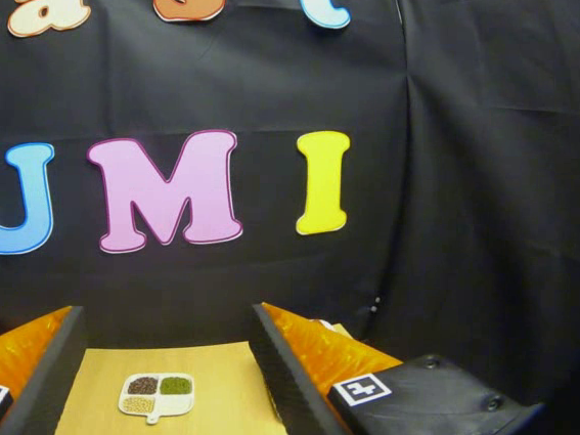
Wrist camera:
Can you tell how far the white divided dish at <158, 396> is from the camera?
59.1 cm
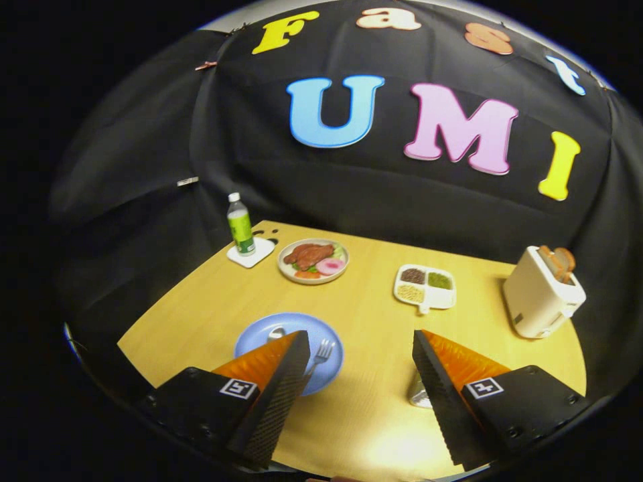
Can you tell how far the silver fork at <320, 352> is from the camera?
35.3 cm
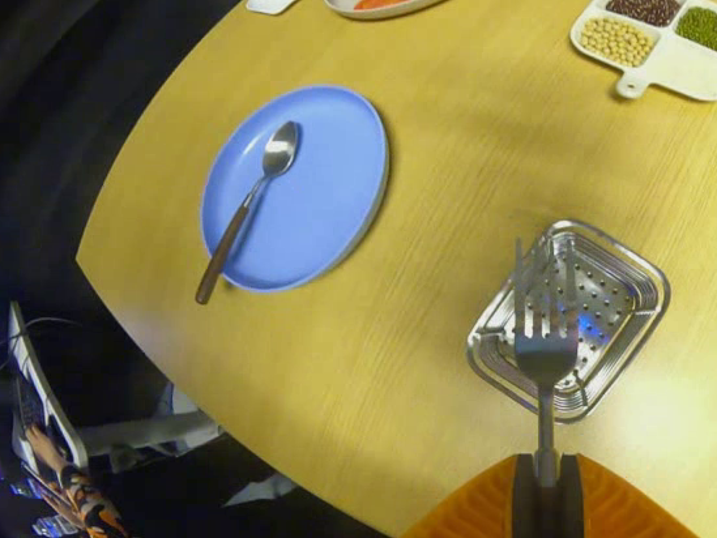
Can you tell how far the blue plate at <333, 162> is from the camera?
38.3 cm
